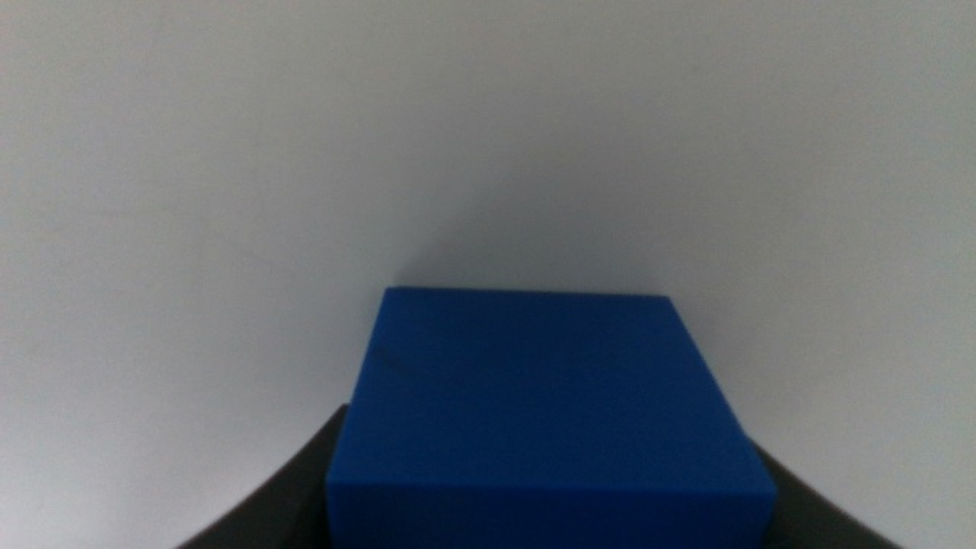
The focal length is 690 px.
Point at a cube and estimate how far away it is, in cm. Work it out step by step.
Pixel: (543, 435)
Edges: (345, 417), (735, 417)
Span in pixels = 735 - 345 = 390 px
Physical span ≈ 5.8 cm
Distance from the camera = focal length × physical span / span in pixels = 690 × 5.8 / 390 = 10.3 cm
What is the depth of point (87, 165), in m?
0.141
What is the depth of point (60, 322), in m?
0.157
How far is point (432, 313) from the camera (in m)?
0.132
